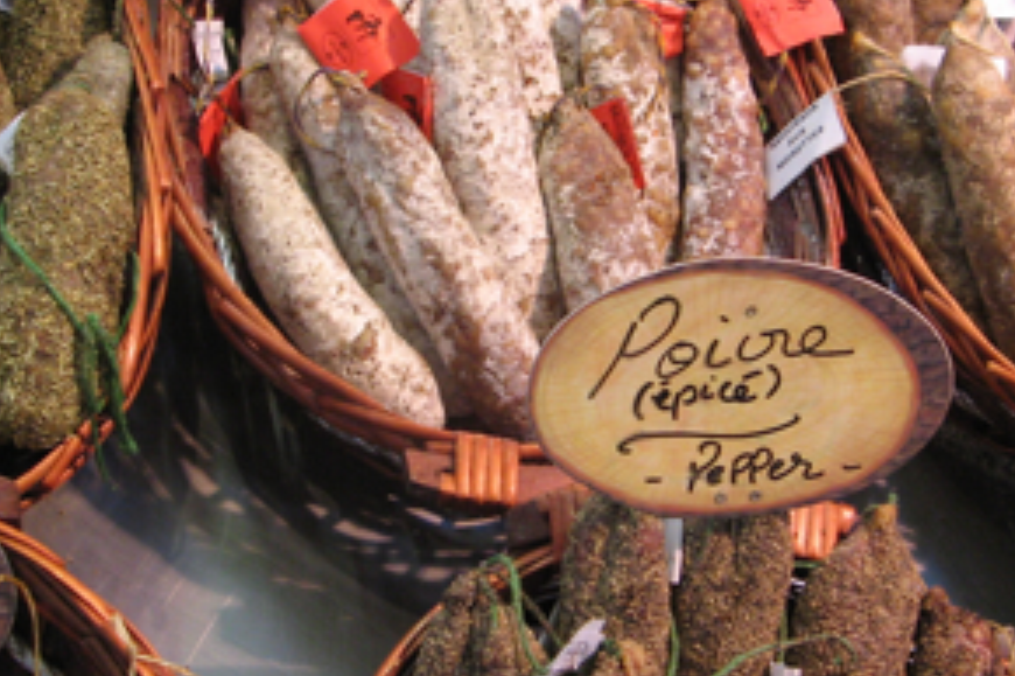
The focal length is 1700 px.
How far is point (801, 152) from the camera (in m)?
0.773
